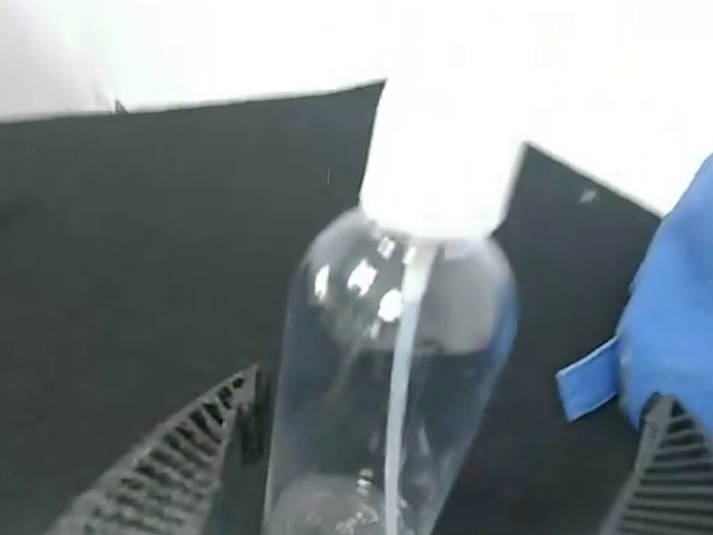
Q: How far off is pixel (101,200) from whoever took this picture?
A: 26.7 cm.
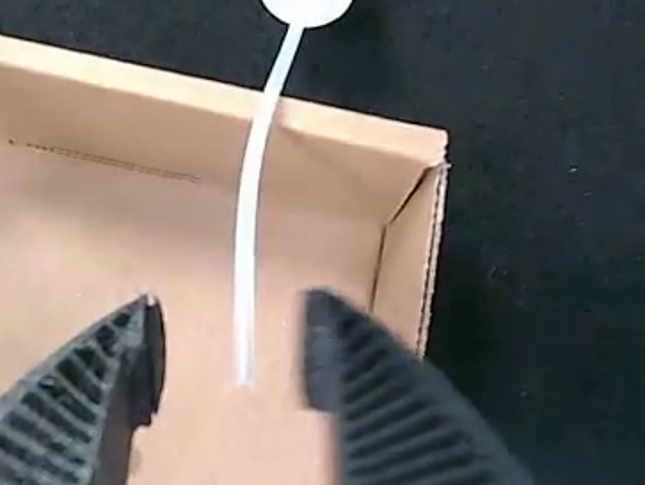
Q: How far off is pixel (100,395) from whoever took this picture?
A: 10.7 cm.
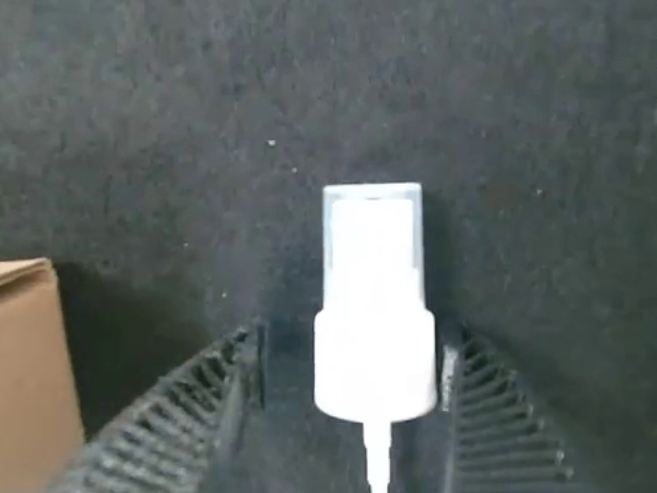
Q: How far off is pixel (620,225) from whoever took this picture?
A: 13.4 cm.
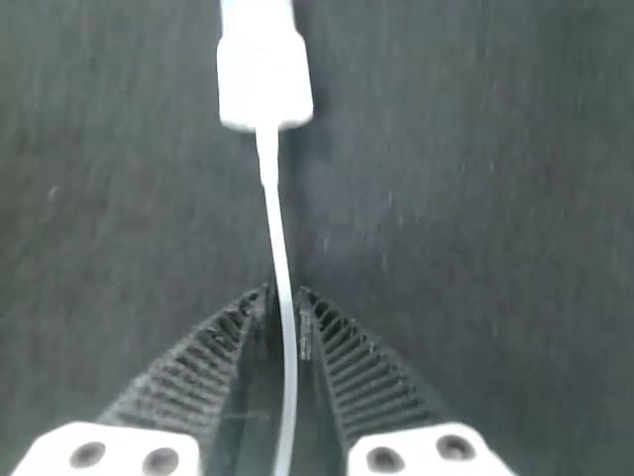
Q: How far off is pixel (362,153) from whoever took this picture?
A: 14.5 cm.
